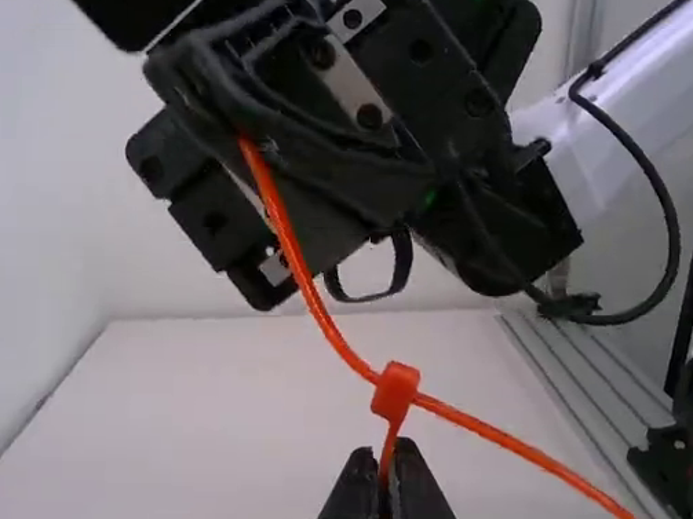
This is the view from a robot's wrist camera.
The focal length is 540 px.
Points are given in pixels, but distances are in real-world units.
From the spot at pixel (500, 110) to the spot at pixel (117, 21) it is 115 mm.
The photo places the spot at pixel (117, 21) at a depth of 164 mm.
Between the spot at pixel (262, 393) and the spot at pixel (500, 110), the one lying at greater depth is the spot at pixel (262, 393).
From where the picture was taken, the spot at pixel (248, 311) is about 963 mm away.
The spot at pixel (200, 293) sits 951 mm from the camera.
